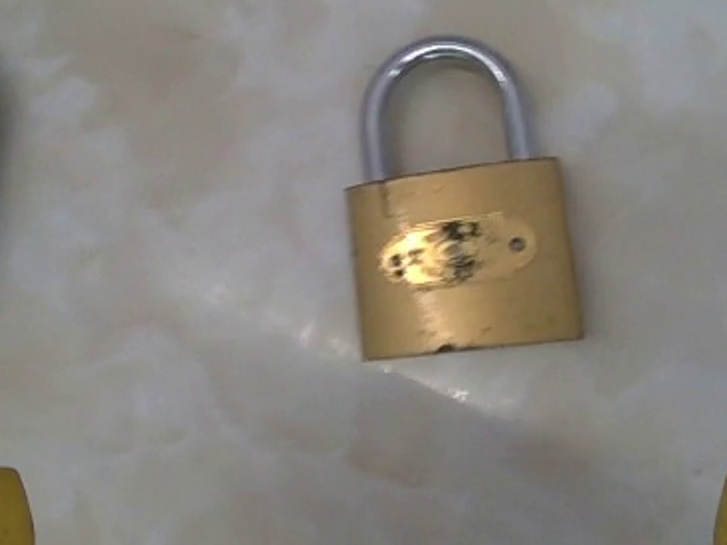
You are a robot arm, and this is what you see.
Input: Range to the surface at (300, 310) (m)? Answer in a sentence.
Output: The estimated depth of the surface at (300, 310) from the camera is 0.191 meters.
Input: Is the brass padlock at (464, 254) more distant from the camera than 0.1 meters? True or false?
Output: true
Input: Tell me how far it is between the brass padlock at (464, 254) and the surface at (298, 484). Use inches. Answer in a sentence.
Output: In the real scene, the brass padlock at (464, 254) and the surface at (298, 484) are separated by 2.7 inches, point to point.
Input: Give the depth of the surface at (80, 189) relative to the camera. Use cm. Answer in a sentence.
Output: The surface at (80, 189) is at a depth of 20.9 centimeters.
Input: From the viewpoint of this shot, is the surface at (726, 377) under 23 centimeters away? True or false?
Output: true
